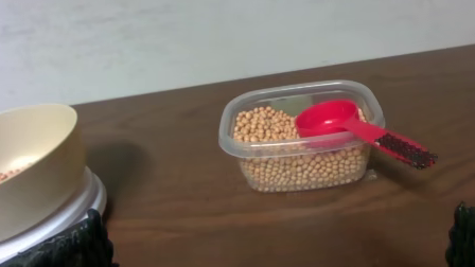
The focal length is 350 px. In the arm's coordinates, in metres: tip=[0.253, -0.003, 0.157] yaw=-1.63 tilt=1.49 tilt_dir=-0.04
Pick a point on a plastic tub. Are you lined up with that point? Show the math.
Plastic tub: at (315, 162)
Spot straight below the gripper: below the image
Gap right in the image ≈ 0.017 m
Gap up in the image ≈ 0.197 m
Image right, in the arm's axes = (cos(yaw), sin(yaw)) = (cos(-1.63), sin(-1.63)) = (-0.059, -0.998)
Image up, in the arm's axes = (-sin(yaw), cos(yaw)) = (0.998, -0.059)
Move = gap right · image right + gap up · image up = 0.017 · (-0.059, -0.998) + 0.197 · (0.998, -0.059) = (0.196, -0.029) m
New position = tip + move = (0.253, -0.003) + (0.196, -0.029) = (0.449, -0.032) m
Length of the move = √(0.196² + (-0.029)²) = 0.198 m
Lined up (within 0.02 m)? 0.198 ≥ 0.02, so no
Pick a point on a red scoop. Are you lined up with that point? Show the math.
Red scoop: at (330, 117)
Spot straight below the gripper: below the image
Gap right in the image ≈ 0.040 m
Gap up in the image ≈ 0.243 m
Image right, in the arm's axes = (cos(yaw), sin(yaw)) = (cos(-1.63), sin(-1.63)) = (-0.059, -0.998)
Image up, in the arm's axes = (-sin(yaw), cos(yaw)) = (0.998, -0.059)
Move = gap right · image right + gap up · image up = 0.040 · (-0.059, -0.998) + 0.243 · (0.998, -0.059) = (0.240, -0.054) m
New position = tip + move = (0.253, -0.003) + (0.240, -0.054) = (0.493, -0.057) m
Length of the move = √(0.240² + (-0.054)²) = 0.246 m
Lined up (within 0.02 m)? 0.246 ≥ 0.02, so no
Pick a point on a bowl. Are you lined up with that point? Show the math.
Bowl: at (28, 138)
Spot straight below the gripper: below the image
Gap right in the image ≈ -0.294 m
Gap up in the image ≈ 0.255 m
Image right, in the arm's axes = (cos(yaw), sin(yaw)) = (cos(-1.63), sin(-1.63)) = (-0.059, -0.998)
Image up, in the arm's axes = (-sin(yaw), cos(yaw)) = (0.998, -0.059)
Move = gap right · image right + gap up · image up = -0.294 · (-0.059, -0.998) + 0.255 · (0.998, -0.059) = (0.272, 0.278) m
New position = tip + move = (0.253, -0.003) + (0.272, 0.278) = (0.525, 0.275) m
Length of the move = √(0.272² + 0.278²) = 0.389 m
Lined up (within 0.02 m)? 0.389 ≥ 0.02, so no
